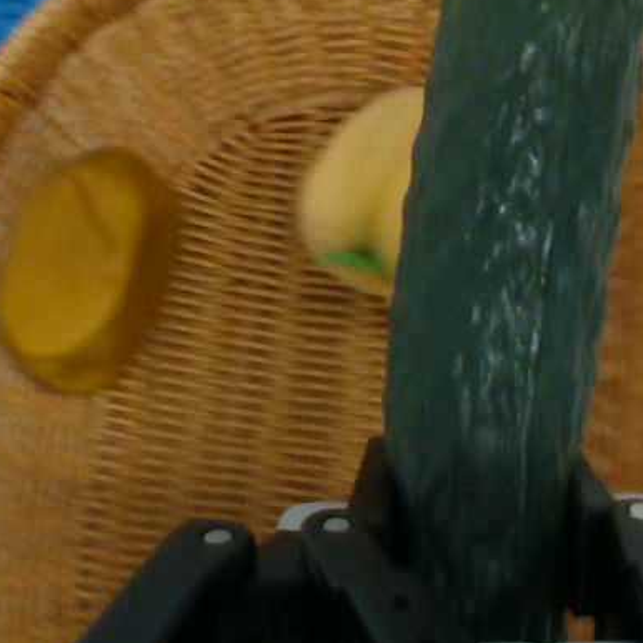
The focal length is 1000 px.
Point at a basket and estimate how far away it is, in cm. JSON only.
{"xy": [14, 498], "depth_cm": 38.7}
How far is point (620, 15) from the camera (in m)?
0.15
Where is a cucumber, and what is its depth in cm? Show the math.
Pixel: (537, 60)
Edge pixels: (397, 279), (603, 311)
Size in pixels = sqrt((603 - 397)^2 + (311 - 279)^2) = 208 px
True size: about 3.3 cm
Distance from the camera = focal length * true size / size in pixels = 1000 * 3.3 / 208 = 15.9 cm
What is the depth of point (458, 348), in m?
0.16
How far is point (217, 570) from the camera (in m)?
0.14
